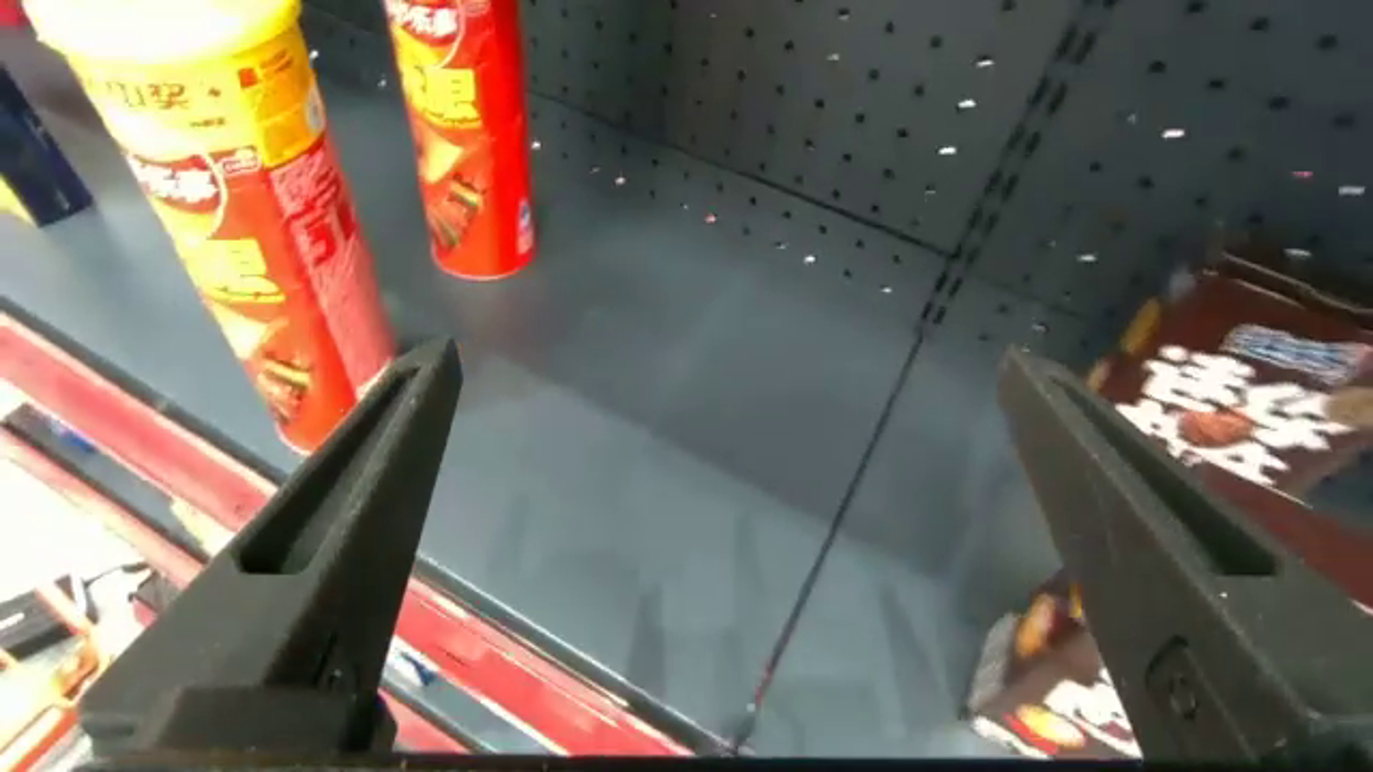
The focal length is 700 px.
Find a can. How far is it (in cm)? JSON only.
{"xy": [455, 35], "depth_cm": 34.9}
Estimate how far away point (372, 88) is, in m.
0.575
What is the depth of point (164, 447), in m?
0.389
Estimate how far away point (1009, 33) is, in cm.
39.0
